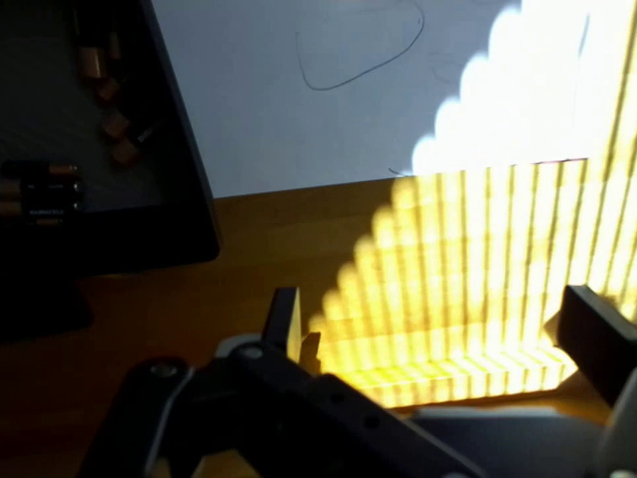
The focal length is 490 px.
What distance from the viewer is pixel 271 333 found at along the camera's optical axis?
127 mm

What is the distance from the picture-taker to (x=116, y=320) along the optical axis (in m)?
0.39

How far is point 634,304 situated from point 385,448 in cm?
37.9

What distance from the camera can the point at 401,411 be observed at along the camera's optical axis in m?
0.42

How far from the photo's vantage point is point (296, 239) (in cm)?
34.7

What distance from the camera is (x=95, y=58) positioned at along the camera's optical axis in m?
0.26

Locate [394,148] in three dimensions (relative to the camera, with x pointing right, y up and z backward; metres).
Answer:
(0.048, 0.057, -0.304)

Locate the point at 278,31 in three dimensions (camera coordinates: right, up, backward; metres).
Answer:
(-0.021, 0.112, -0.265)

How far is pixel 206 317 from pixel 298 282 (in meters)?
0.08

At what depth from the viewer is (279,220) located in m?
0.34

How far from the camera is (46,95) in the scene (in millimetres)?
288

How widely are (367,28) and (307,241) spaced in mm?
147

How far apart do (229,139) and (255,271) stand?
10.5 centimetres

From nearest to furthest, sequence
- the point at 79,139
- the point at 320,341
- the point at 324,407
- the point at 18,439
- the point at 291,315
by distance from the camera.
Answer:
the point at 324,407 → the point at 291,315 → the point at 79,139 → the point at 320,341 → the point at 18,439

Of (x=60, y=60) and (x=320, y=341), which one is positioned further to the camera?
(x=320, y=341)

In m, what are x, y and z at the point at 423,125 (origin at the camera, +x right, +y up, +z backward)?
(0.064, 0.069, -0.294)

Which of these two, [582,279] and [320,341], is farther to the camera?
[320,341]

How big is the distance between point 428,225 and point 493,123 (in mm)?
80

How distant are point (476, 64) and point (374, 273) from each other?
16.0 centimetres

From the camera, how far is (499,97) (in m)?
0.28

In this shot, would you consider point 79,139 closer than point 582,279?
Yes

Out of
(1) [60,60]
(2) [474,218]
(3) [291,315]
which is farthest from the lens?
(2) [474,218]

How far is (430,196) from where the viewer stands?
323mm
